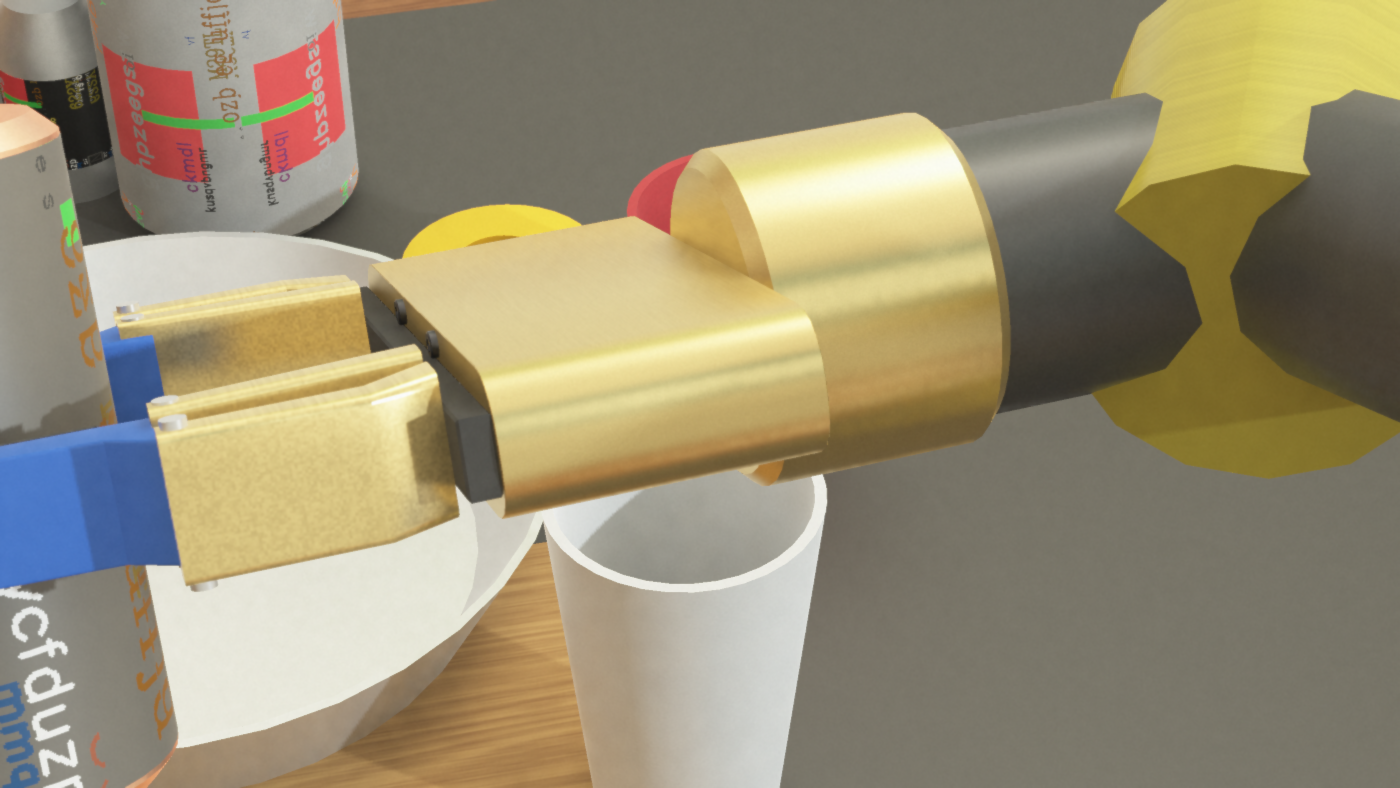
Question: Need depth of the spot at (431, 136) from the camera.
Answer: ~38.9 inches

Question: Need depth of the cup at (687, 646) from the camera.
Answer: ~24.9 inches

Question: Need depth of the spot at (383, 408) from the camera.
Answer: ~16.2 inches

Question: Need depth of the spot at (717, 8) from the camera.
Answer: ~41.9 inches

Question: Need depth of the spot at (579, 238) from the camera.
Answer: ~20.3 inches

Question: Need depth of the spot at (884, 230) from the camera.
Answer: ~18.2 inches

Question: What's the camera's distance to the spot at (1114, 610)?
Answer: ~30.7 inches

